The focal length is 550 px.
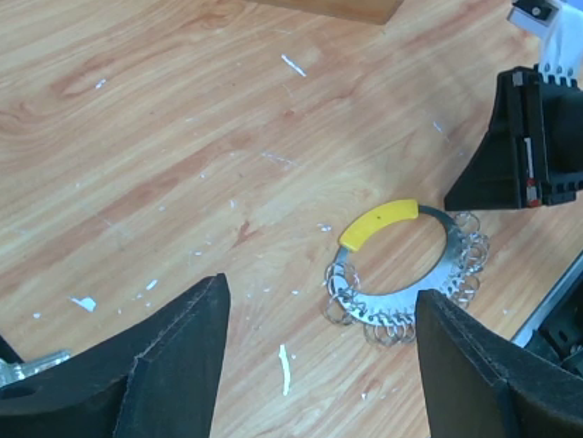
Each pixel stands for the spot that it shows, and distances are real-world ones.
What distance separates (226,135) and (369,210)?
0.421 ft

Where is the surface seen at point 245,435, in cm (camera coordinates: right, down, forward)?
(-3.0, 14.1, 35.7)

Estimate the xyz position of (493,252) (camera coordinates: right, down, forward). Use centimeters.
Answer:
(17.7, 3.0, 47.3)

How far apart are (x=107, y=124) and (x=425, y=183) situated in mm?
261

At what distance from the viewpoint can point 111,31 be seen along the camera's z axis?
422mm

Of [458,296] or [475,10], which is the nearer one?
[458,296]

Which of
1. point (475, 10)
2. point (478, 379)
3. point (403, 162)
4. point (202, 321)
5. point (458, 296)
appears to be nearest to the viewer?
point (478, 379)

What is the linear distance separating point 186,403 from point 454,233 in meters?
0.391

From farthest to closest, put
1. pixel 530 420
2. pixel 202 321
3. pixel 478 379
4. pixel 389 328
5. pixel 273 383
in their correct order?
pixel 389 328 > pixel 273 383 > pixel 202 321 > pixel 478 379 > pixel 530 420

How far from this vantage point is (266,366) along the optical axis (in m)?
0.376

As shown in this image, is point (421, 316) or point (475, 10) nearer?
point (421, 316)

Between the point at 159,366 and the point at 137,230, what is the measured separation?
0.982 ft

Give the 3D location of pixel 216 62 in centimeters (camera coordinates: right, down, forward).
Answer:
(-6.0, -12.4, 44.4)

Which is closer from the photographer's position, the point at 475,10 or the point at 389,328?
the point at 389,328

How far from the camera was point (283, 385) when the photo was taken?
1.232 ft

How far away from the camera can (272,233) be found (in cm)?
41.0

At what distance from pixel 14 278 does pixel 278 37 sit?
27.9cm

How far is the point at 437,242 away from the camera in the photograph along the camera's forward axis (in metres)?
0.457

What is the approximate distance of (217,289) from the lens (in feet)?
0.454

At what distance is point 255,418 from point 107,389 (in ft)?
1.005

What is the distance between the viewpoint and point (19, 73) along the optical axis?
1.273 ft

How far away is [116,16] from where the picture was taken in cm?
42.8

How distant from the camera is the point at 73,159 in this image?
0.380m
